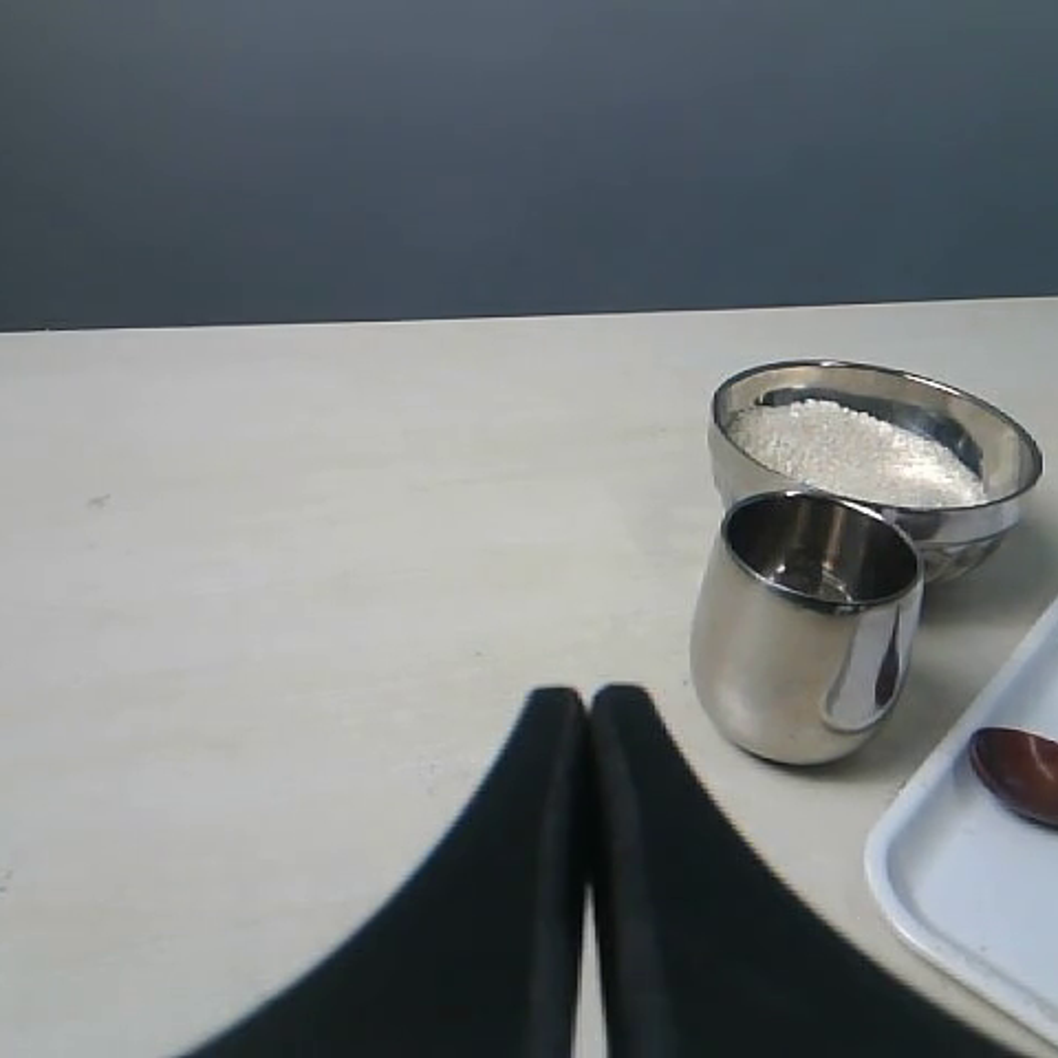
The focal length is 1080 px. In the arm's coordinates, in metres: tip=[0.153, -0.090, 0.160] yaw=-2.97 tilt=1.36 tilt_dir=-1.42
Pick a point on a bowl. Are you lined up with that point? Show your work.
Bowl: pixel (876, 461)
Going straight down, the gripper lands: below the picture
Error right in the picture: about 0.129 m
Error up in the picture: about 0.273 m
Picture right, in the arm's axes = (cos(yaw), sin(yaw)) = (cos(-2.97), sin(-2.97)) = (-0.985, -0.171)
Picture up, in the arm's axes = (-sin(yaw), cos(yaw)) = (0.171, -0.985)
Move = error right * picture right + error up * picture up = 0.129 * (-0.985, -0.171) + 0.273 * (0.171, -0.985) = (-0.080, -0.291) m
Target = tip + move = (0.153, -0.090) + (-0.080, -0.291) = (0.073, -0.381) m
Length of the move = sqrt((-0.080)^2 + (-0.291)^2) = 0.302 m
Lined up (within 0.02 m)? 0.302 >= 0.02, so no
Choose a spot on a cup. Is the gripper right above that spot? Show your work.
Cup: pixel (807, 627)
Going straight down, the gripper lands: below the picture
Error right in the picture: about 0.072 m
Error up in the picture: about 0.139 m
Picture right, in the arm's axes = (cos(yaw), sin(yaw)) = (cos(-2.97), sin(-2.97)) = (-0.985, -0.171)
Picture up, in the arm's axes = (-sin(yaw), cos(yaw)) = (0.171, -0.985)
Move = error right * picture right + error up * picture up = 0.072 * (-0.985, -0.171) + 0.139 * (0.171, -0.985) = (-0.047, -0.149) m
Target = tip + move = (0.153, -0.090) + (-0.047, -0.149) = (0.106, -0.239) m
Length of the move = sqrt((-0.047)^2 + (-0.149)^2) = 0.156 m
Lined up (within 0.02 m)? 0.156 >= 0.02, so no
